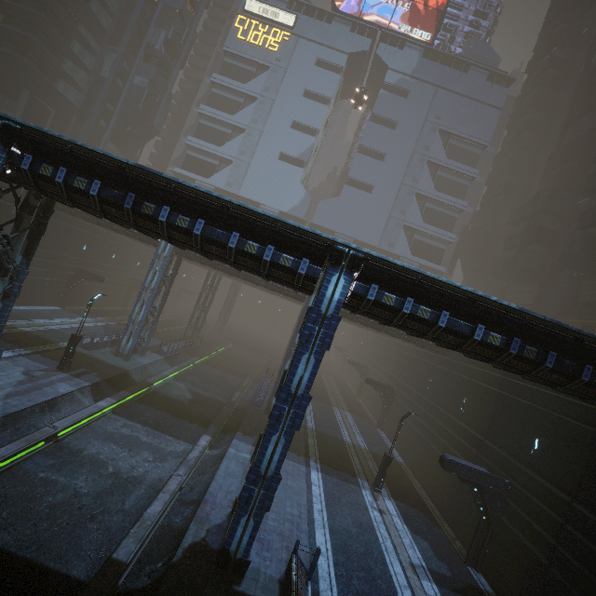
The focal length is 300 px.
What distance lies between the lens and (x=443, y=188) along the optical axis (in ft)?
171

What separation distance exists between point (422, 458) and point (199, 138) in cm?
5704

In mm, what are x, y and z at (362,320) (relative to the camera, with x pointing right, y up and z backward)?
(5613, -1979, -25844)

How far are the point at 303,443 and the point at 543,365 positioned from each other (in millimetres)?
17009

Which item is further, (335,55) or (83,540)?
(335,55)

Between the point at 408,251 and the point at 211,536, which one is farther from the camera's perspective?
the point at 408,251

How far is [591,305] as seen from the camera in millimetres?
31312

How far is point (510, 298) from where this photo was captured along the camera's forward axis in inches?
1715

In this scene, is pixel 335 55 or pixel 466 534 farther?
pixel 335 55

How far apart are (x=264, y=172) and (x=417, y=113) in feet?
93.8

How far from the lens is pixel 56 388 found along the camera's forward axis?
17516 millimetres

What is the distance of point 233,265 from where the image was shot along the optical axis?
1158cm

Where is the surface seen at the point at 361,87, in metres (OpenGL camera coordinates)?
(9.49, 31.39, -44.34)

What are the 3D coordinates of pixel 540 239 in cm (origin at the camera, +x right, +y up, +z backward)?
(3162, 759, -3884)

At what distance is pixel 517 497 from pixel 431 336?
11236mm

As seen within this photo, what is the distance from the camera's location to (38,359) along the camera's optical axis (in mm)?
20109

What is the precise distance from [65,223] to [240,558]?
34.4 meters

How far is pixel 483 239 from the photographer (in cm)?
5116

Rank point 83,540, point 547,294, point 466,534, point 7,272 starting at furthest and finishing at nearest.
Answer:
point 547,294
point 466,534
point 7,272
point 83,540

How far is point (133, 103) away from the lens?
47.0 m

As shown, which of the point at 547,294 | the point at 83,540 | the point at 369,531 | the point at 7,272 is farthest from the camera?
the point at 547,294

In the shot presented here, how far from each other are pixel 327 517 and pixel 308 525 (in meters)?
1.54

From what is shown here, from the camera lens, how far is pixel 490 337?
10.6 metres
